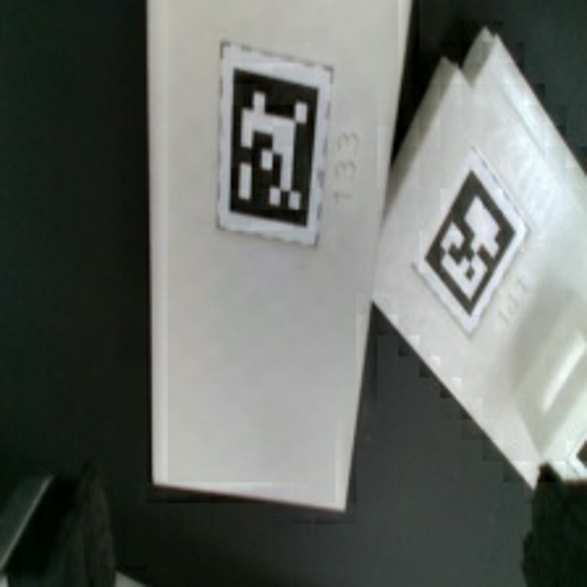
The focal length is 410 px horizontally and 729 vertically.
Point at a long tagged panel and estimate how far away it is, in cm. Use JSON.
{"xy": [263, 250], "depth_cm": 10.6}
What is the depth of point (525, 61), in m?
0.126
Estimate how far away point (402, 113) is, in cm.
12.9
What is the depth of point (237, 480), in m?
0.123
